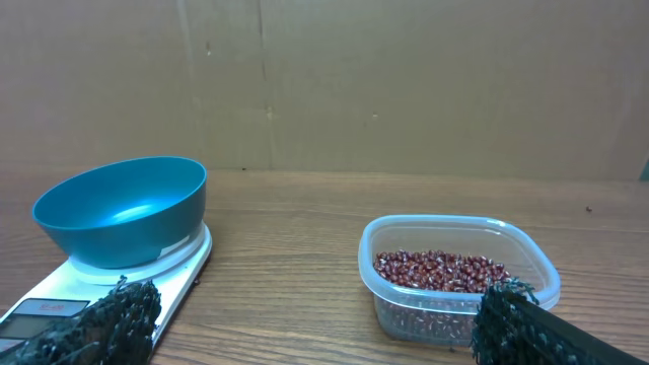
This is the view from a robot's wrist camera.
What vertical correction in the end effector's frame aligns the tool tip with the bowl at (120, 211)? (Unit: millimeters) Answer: down 137 millimeters
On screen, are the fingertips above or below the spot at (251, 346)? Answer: above
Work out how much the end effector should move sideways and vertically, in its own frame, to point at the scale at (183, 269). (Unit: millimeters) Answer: left 151 millimeters, down 162 millimeters
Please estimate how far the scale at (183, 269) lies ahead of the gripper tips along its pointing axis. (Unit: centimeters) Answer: 21 centimeters
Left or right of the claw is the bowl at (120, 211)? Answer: left
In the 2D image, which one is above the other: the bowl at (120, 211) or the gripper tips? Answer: the bowl at (120, 211)
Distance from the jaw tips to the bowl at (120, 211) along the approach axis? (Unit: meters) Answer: 0.29 meters
